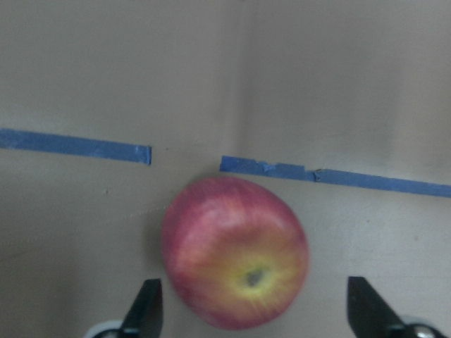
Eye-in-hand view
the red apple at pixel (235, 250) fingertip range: 20 mm
